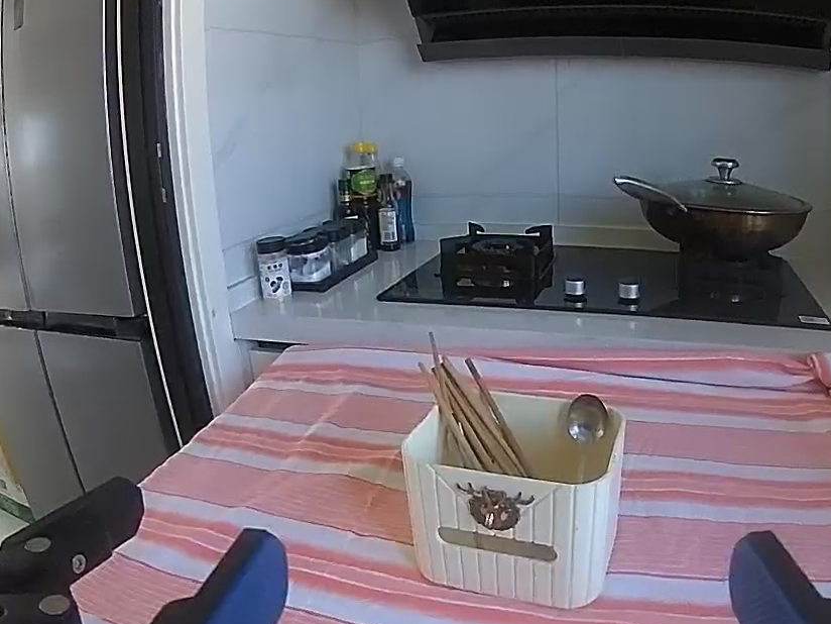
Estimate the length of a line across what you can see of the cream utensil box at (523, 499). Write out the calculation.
True size ≈ 16.2 cm
Opposite edges: (406, 488), (617, 508)
Apparent size = √((617 - 406)² + (508 - 488)²) = 212 px
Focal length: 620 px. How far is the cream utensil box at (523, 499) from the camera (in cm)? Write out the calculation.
Distance = focal length · true size / apparent size = 620 · 16.2 / 212 = 47.4 cm
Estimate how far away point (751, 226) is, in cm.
93.4
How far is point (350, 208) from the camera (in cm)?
132.6
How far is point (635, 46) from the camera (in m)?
1.144
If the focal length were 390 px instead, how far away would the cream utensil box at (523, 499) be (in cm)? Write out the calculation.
Distance = focal length · true size / apparent size = 390 · 16.2 / 212 = 29.8 cm
